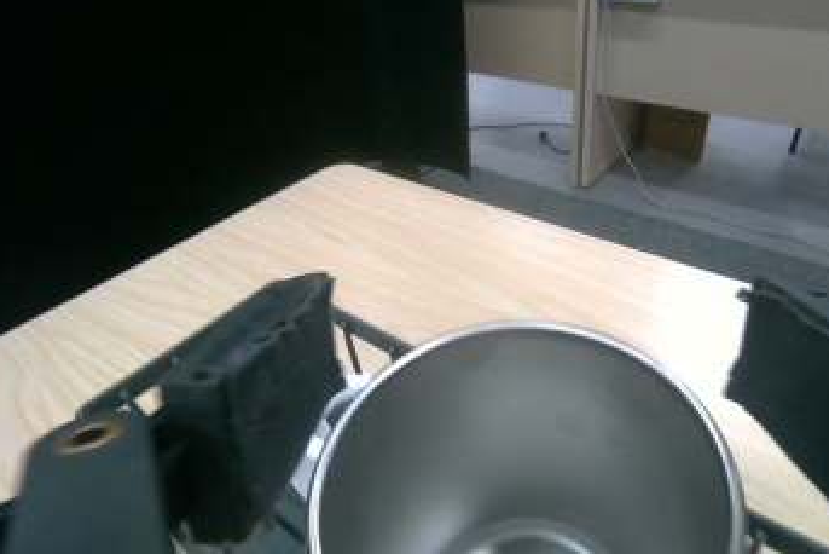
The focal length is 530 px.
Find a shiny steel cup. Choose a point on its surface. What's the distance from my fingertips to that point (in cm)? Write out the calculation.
Where the fingertips would meet: at (529, 294), depth ≈ 11.2 cm
Shiny steel cup: at (525, 458), depth ≈ 14.8 cm
Forward = object depth − fingertip depth = 14.8 − 11.2 = 3.6 cm
Right of the fingertips ≈ 0.2 cm
Down from the fingertips ≈ 4.9 cm
Distance = √(forward² + right² + down²) = √(3.6² + 0.2² + 4.9²) = 6.1 cm
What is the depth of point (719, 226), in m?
1.55
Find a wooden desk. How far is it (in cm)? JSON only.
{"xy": [752, 56], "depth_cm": 129.7}
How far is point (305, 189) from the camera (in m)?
0.53
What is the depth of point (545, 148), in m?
2.03
